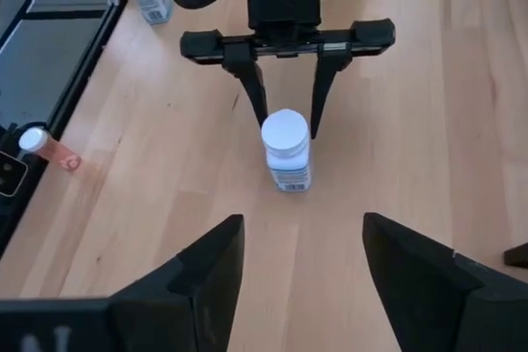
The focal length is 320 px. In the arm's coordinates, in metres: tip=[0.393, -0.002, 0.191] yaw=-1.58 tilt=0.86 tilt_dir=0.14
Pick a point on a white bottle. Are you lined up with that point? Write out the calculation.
White bottle: pixel (284, 128)
Going straight down, the gripper lands at: (327, 298)
Gap right in the image: about -0.026 m
Gap up in the image: about 0.124 m
Image right, in the arm's axes = (cos(yaw), sin(yaw)) = (cos(-1.58), sin(-1.58)) = (-0.009, -1.000)
Image up, in the arm's axes = (-sin(yaw), cos(yaw)) = (1.000, -0.009)
Move = gap right * image right + gap up * image up = -0.026 * (-0.009, -1.000) + 0.124 * (1.000, -0.009) = (0.124, 0.025) m
New position = tip + move = (0.393, -0.002) + (0.124, 0.025) = (0.517, 0.023) m
Length of the move = sqrt(0.124^2 + 0.025^2) = 0.126 m
Lined up (within 0.02 m)? 0.126 >= 0.02, so no
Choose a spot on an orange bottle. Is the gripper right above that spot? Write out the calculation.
Orange bottle: pixel (38, 143)
Going straight down, the gripper lands at: (327, 298)
Gap right in the image: about -0.296 m
Gap up in the image: about 0.151 m
Image right, in the arm's axes = (cos(yaw), sin(yaw)) = (cos(-1.58), sin(-1.58)) = (-0.009, -1.000)
Image up, in the arm's axes = (-sin(yaw), cos(yaw)) = (1.000, -0.009)
Move = gap right * image right + gap up * image up = -0.296 * (-0.009, -1.000) + 0.151 * (1.000, -0.009) = (0.154, 0.295) m
New position = tip + move = (0.393, -0.002) + (0.154, 0.295) = (0.547, 0.293) m
Length of the move = sqrt(0.154^2 + 0.295^2) = 0.333 m
Lined up (within 0.02 m)? 0.333 >= 0.02, so no
